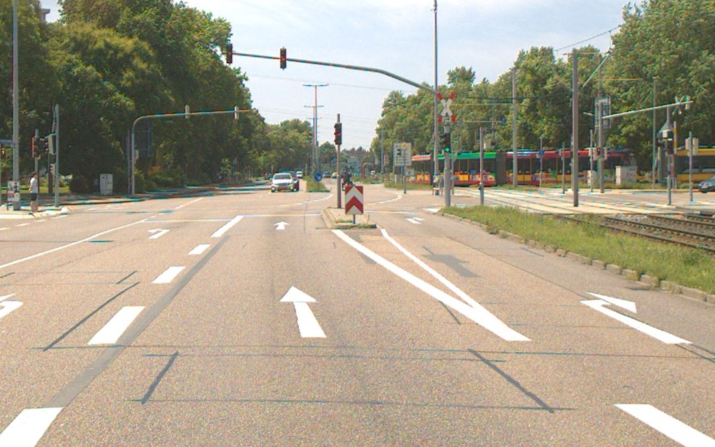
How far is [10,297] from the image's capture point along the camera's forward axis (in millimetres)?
14778

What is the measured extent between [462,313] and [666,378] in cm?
421

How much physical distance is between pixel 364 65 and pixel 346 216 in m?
13.1

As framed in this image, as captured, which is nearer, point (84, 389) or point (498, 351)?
point (84, 389)

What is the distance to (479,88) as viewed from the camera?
48.9m

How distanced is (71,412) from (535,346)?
16.0 ft

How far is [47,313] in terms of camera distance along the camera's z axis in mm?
12987

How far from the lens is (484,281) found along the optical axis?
1728 cm

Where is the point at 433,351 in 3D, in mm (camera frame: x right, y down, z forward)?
(664, 1068, 10229)

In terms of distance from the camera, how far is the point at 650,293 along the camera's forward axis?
53.0ft

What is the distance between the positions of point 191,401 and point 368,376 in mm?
1638

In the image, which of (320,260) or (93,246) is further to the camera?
(93,246)

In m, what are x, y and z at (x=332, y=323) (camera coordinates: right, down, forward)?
(-0.27, 0.99, 11.88)

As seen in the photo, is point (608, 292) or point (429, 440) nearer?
point (429, 440)

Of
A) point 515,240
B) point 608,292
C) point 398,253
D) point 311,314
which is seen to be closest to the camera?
point 311,314

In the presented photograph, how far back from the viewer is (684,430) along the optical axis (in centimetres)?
735

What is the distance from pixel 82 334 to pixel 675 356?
5.56 meters

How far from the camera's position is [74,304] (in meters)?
13.8

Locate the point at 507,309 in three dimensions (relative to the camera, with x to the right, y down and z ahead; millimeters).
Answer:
(1750, 959, 13700)

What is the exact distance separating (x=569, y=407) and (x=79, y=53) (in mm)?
73903

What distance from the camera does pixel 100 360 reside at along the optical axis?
948 cm

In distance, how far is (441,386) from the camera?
8.62 metres

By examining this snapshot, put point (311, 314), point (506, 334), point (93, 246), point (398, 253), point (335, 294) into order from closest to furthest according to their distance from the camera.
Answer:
point (506, 334) < point (311, 314) < point (335, 294) < point (398, 253) < point (93, 246)
